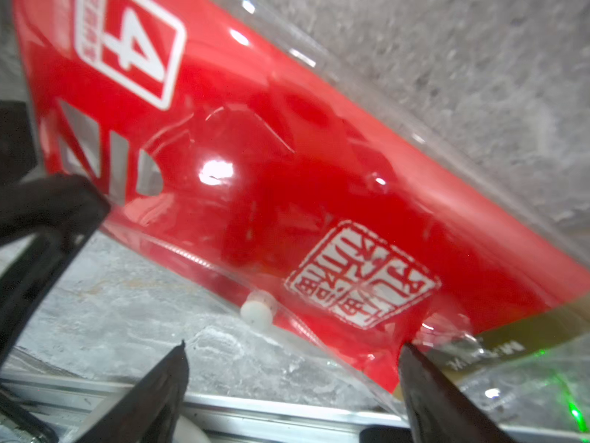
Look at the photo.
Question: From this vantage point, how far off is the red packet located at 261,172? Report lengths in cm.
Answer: 6.8

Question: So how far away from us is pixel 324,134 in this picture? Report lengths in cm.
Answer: 6.0

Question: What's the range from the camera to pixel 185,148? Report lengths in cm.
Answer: 6.8

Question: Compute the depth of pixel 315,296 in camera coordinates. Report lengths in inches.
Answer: 3.4

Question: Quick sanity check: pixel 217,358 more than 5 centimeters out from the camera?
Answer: Yep.

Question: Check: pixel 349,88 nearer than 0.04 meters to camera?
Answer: Nope.

